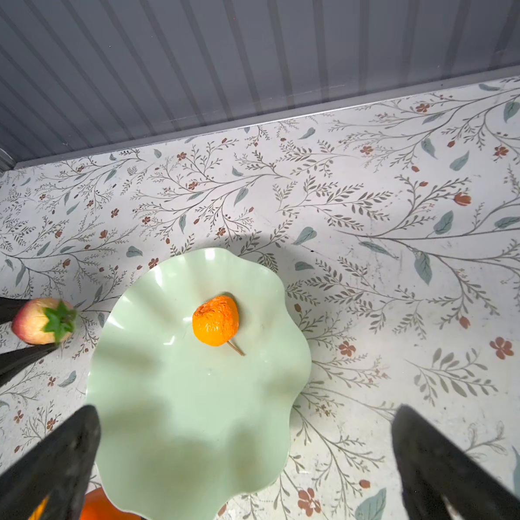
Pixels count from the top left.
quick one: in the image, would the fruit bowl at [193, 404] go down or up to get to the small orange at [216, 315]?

Up

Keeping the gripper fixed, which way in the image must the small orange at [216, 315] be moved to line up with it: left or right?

Right

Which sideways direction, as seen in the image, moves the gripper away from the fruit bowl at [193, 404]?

Right

